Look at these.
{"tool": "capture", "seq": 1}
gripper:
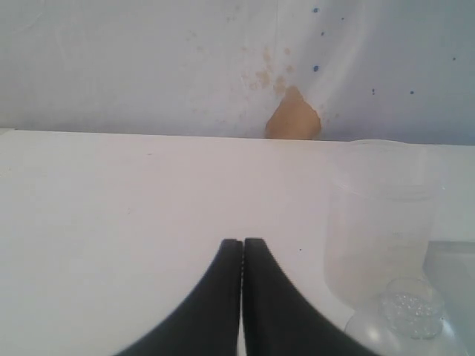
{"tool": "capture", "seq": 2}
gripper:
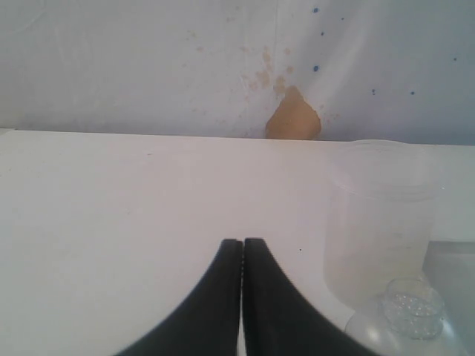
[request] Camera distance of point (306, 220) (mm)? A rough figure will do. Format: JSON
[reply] {"result_mm": 484}
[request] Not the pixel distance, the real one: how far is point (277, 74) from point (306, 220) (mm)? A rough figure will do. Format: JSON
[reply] {"result_mm": 323}
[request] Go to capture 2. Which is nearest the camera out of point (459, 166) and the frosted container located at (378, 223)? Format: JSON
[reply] {"result": "frosted container located at (378, 223)"}
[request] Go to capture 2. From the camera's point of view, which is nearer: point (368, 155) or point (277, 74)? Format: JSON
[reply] {"result": "point (368, 155)"}
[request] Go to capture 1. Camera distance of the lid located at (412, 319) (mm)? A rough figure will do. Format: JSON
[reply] {"result_mm": 272}
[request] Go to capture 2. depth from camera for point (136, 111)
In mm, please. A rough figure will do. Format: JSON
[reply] {"result_mm": 760}
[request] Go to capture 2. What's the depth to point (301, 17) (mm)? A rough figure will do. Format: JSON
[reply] {"result_mm": 645}
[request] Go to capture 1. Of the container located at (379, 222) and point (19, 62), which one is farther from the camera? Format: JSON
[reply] {"result": "point (19, 62)"}
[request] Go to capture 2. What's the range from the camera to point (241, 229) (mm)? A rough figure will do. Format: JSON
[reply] {"result_mm": 468}
